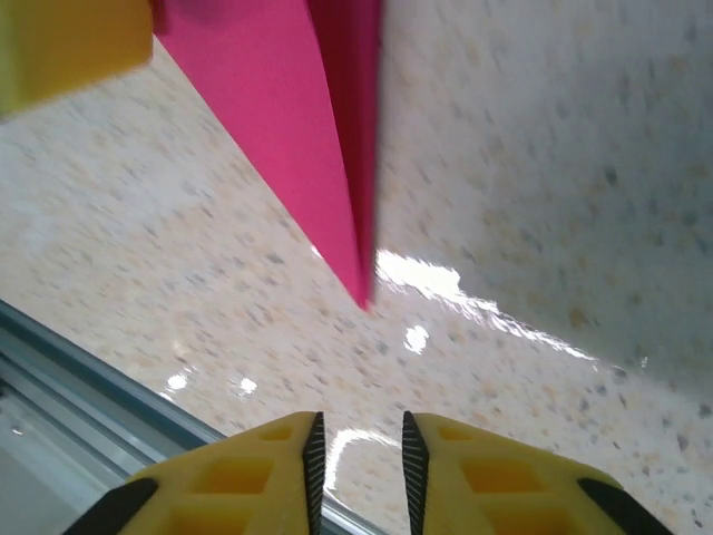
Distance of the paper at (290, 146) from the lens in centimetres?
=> 13.3 cm
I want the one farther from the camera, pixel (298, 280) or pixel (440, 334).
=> Pixel (298, 280)
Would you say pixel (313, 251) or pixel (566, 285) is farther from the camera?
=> Pixel (313, 251)
